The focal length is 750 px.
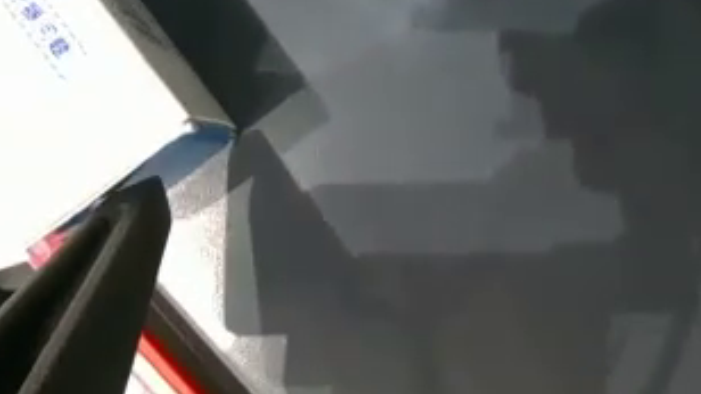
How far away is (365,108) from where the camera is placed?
0.570 feet

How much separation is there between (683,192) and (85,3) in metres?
0.139

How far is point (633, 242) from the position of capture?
17.8cm

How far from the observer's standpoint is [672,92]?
17.6 centimetres

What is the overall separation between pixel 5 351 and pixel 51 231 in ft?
0.108

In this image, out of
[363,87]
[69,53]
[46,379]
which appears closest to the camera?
[46,379]

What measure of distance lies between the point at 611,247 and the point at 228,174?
93 mm

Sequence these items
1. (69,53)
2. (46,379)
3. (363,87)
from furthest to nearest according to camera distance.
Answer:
(363,87) > (69,53) > (46,379)

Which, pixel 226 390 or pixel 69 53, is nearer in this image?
pixel 69 53

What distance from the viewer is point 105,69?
0.386 ft

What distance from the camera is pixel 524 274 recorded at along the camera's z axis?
0.582 ft

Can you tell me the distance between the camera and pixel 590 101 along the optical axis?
6.92 inches

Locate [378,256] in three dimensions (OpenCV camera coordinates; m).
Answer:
(0.007, 0.014, 0.176)

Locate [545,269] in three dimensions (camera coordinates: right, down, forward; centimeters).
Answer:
(4.7, 1.8, 17.7)

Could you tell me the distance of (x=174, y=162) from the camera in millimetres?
140

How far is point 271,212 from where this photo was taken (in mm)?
175

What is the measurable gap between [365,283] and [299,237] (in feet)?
0.062

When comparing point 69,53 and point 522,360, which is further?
point 522,360

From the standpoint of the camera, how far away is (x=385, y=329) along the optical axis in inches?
6.96

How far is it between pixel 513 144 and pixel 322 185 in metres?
0.046

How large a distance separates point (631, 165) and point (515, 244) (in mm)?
34

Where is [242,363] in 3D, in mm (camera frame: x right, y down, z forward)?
(-25, 40, 177)

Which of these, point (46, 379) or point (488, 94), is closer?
point (46, 379)
